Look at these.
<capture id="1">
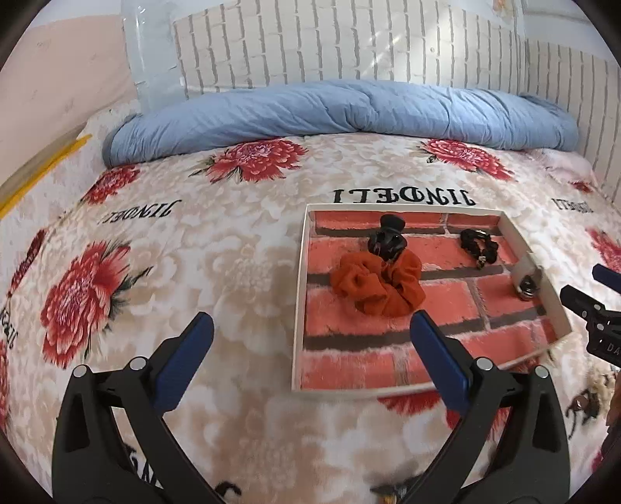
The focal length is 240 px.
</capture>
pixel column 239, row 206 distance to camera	40 centimeters
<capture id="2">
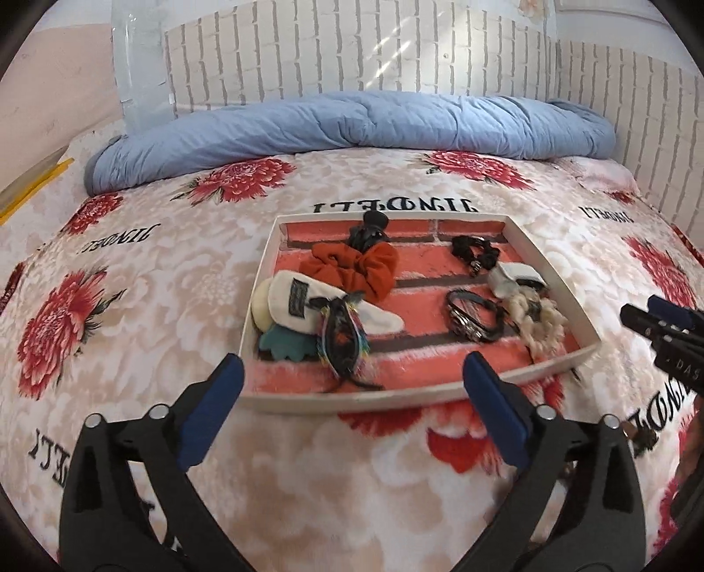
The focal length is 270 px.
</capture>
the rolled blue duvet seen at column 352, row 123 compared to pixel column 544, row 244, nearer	Pixel column 544, row 244
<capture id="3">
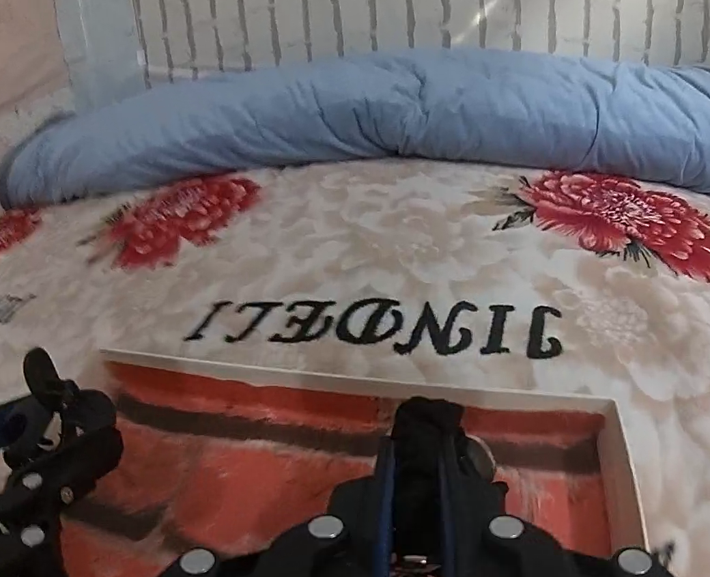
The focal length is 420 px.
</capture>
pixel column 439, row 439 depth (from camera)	11 centimeters
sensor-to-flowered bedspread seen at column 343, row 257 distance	38 centimeters
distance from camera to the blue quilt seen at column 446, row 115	54 centimeters
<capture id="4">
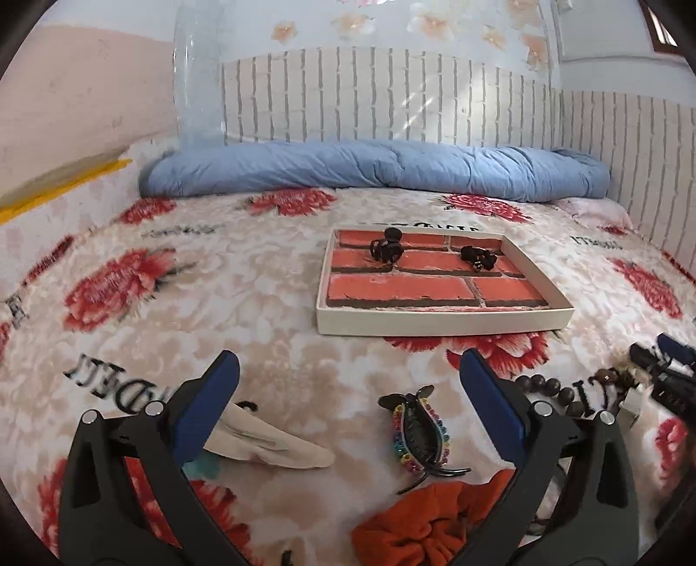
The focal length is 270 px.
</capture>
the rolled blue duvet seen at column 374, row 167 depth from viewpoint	82 centimeters
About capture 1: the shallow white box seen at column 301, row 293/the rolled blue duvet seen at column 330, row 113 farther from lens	The rolled blue duvet
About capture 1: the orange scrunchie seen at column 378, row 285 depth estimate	20 centimeters
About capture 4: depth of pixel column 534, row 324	27 centimeters
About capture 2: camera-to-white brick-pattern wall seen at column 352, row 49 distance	79 centimeters
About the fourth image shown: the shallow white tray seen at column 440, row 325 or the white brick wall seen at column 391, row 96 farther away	The white brick wall
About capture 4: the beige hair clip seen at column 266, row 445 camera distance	16 centimeters
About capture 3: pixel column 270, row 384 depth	23 centimeters
